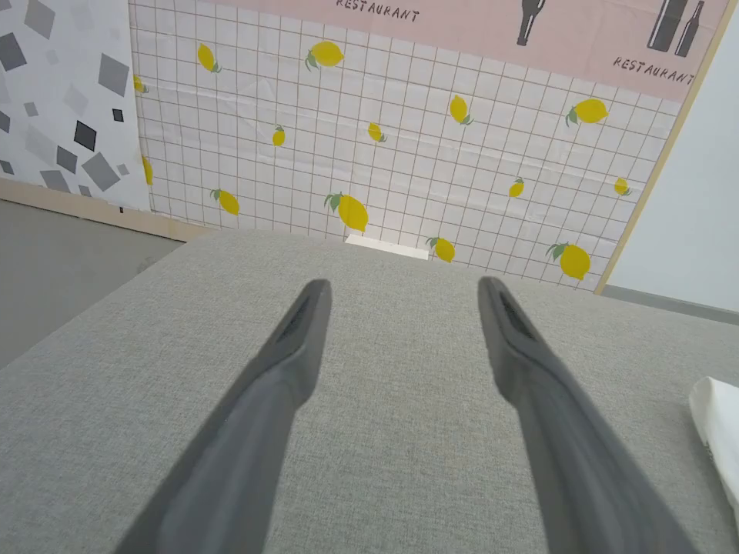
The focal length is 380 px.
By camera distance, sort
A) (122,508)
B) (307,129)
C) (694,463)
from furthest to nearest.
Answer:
(307,129) > (694,463) > (122,508)

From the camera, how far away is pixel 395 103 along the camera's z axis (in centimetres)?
85.7

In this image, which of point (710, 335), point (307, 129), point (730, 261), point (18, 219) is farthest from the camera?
point (18, 219)

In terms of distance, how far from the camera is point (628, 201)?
85.8 centimetres

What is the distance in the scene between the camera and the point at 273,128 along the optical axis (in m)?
0.94

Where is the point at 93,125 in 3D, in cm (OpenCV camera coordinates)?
(-73.9, -40.6, 101.9)

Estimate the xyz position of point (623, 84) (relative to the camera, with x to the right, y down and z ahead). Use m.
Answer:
(0.544, -0.414, 0.751)

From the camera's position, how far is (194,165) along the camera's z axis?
102.5cm

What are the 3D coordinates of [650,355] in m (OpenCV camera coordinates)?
(0.277, 0.078, 0.355)

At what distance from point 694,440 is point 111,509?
38.8 cm

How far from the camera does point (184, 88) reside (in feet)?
3.04

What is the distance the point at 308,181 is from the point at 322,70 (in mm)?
268

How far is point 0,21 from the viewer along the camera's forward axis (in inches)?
36.19

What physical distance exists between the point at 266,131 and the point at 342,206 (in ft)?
0.86

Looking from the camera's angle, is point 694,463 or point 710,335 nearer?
point 694,463

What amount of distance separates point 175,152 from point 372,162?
528 mm

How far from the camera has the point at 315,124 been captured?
0.91 metres

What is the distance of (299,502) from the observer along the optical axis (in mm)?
215

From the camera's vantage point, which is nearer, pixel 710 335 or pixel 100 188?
pixel 710 335

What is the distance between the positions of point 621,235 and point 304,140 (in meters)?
0.83

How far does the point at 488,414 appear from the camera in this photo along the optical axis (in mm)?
270

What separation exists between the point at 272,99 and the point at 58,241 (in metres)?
0.77
